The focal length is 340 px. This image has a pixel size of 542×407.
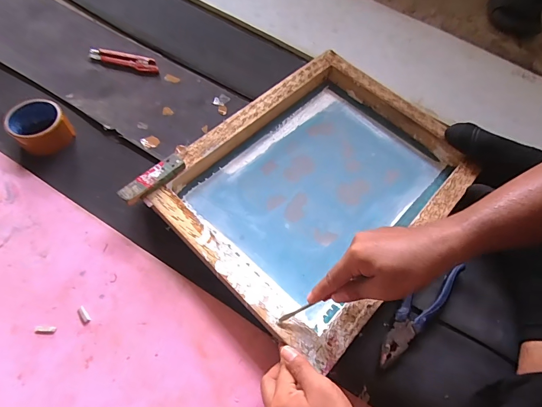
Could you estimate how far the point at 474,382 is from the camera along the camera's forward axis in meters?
0.441

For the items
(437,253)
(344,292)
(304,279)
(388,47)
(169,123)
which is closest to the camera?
(437,253)

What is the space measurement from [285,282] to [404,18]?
27.25 inches

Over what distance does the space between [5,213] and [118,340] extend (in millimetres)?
269

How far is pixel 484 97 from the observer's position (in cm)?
70.8

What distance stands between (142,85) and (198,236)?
0.356 metres

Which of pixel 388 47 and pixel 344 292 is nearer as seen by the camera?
pixel 344 292

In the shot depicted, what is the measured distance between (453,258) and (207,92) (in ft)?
1.684

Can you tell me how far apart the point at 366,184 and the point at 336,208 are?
0.074 meters

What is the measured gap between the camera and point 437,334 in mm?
466

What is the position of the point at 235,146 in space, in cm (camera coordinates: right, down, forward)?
(-6.0, -9.8, 57.5)

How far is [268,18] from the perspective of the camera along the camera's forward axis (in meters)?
0.785

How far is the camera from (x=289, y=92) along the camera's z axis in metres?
0.617

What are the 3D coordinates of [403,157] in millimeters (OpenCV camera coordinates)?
(240, -84, 608)

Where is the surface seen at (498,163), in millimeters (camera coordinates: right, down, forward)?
(382, -66, 562)

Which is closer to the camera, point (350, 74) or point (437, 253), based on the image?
point (437, 253)

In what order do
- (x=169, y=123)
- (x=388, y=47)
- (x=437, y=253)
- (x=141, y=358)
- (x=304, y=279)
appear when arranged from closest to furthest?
(x=437, y=253), (x=141, y=358), (x=304, y=279), (x=169, y=123), (x=388, y=47)

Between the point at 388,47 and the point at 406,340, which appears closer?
the point at 406,340

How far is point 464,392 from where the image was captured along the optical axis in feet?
1.423

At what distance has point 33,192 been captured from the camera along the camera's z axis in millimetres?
528

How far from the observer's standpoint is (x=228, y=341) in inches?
17.71

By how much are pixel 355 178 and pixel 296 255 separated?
0.178 metres

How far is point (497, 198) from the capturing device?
0.345 meters
